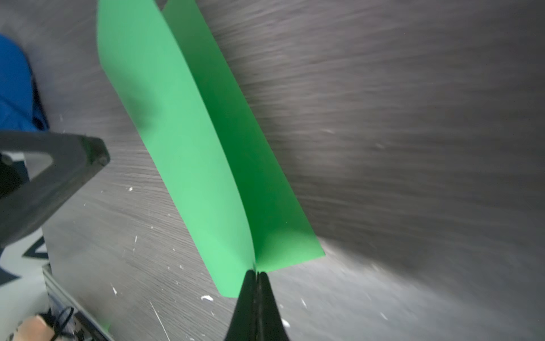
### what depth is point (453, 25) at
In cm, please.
7.2 centimetres.

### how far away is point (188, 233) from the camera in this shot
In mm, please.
171 millimetres.

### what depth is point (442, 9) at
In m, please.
0.073 metres.

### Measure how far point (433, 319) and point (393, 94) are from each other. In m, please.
0.102 metres.

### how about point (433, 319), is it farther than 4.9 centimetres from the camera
Yes.

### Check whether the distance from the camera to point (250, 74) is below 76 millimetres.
No.

